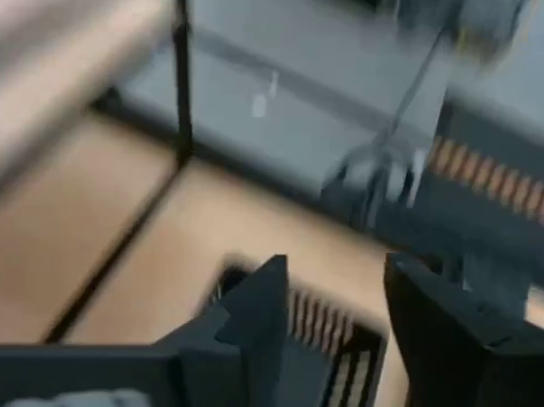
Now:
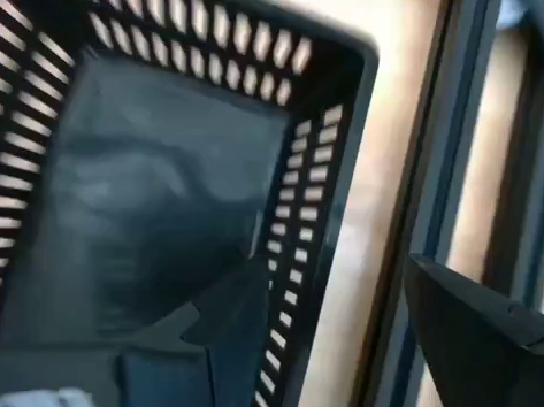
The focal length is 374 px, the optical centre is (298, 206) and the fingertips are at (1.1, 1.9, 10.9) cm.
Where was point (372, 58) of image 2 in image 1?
[386, 336]
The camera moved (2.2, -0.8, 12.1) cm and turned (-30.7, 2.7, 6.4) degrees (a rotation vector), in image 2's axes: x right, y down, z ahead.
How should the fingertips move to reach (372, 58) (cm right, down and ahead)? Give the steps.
Same point in image 1: (386, 336)
Lens distortion: small
Corrected for the turn = (386, 336) rotated by (30.7, -2.7, -6.4) degrees = (367, 121)
Parallax in y = 121 - 58 = 63 px
Pixels from centre = 121 - 206 = -85 px
Depth = (focal length * move down - pixels from centre * move ahead) / parallax = (374 * (-0.8) - (-85) * 12.1) / 63 = (-299.2 - (-1028.5)) / 63 = 729.3 / 63 = 11.6 cm
Right of the camera = (x - centre x) * depth / focal length = (372 - 298) * 11.6 / 374 = 2.3 cm
Down from the camera = (y - centre y) * depth / focal length = (58 - 206) * 11.6 / 374 = -4.6 cm
From the fingertips = (right, down, depth) - fingertips = (2.3, -4.6, 11.6) - (1.1, 1.9, 10.9) = (1.2, -6.5, 0.7) cm
Between the fingers? no
